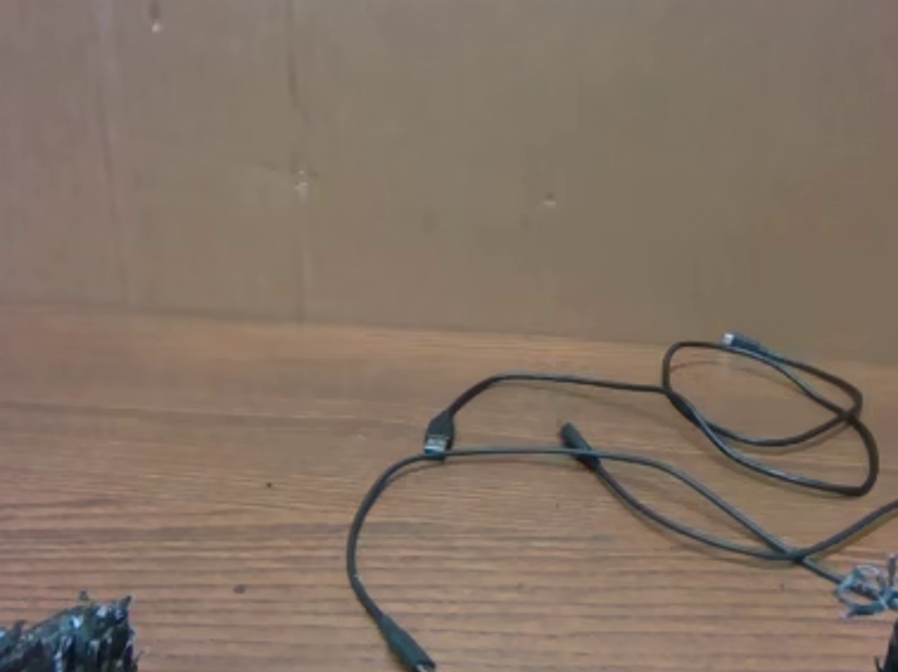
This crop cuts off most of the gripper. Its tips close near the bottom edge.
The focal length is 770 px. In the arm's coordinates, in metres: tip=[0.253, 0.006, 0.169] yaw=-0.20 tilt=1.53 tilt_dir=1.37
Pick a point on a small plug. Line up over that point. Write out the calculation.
Small plug: at (409, 654)
Spot straight below the gripper: below the image
Offset right in the image ≈ -0.032 m
Offset up in the image ≈ 0.160 m
Image right, in the arm's axes = (cos(yaw), sin(yaw)) = (cos(-0.20), sin(-0.20)) = (0.980, -0.199)
Image up, in the arm's axes = (-sin(yaw), cos(yaw)) = (0.199, 0.980)
Move = offset right × image right + offset up × image up = -0.032 × (0.980, -0.199) + 0.160 × (0.199, 0.980) = (0.000, 0.163) m
Target = tip + move = (0.253, 0.006) + (0.000, 0.163) = (0.253, 0.169) m
Distance to move = √(0.000² + 0.163²) = 0.163 m
Already lined up (within 0.02 m)? 0.163 ≥ 0.02, so no
